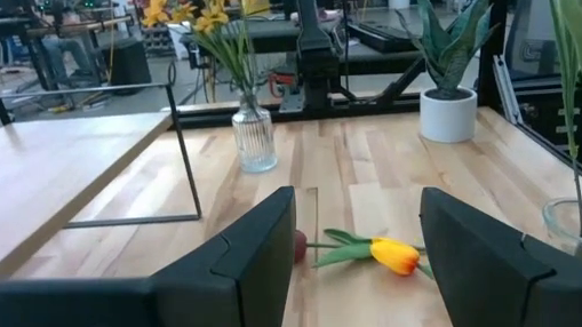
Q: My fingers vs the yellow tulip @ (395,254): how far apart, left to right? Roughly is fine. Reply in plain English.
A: I'd say 6 centimetres to the right.
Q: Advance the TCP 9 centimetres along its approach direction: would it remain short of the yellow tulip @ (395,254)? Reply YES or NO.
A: YES.
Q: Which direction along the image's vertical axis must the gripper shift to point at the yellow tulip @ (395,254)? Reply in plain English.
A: The answer is down.
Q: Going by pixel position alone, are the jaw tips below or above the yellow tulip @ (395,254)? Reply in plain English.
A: The jaw tips appear above the yellow tulip @ (395,254) in the shot.
